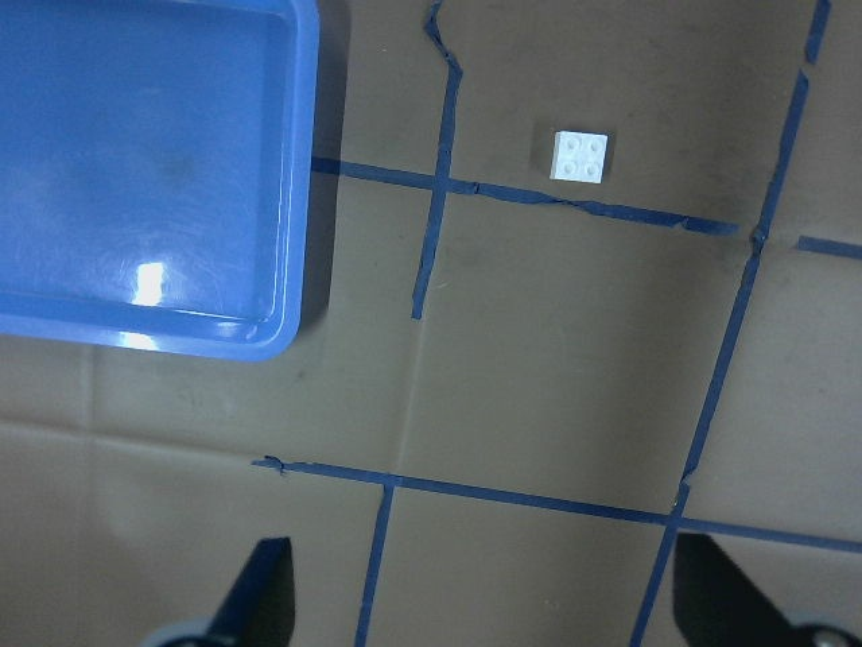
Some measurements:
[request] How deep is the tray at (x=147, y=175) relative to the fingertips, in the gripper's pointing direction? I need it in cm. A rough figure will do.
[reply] 30
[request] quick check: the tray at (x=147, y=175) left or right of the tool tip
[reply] left
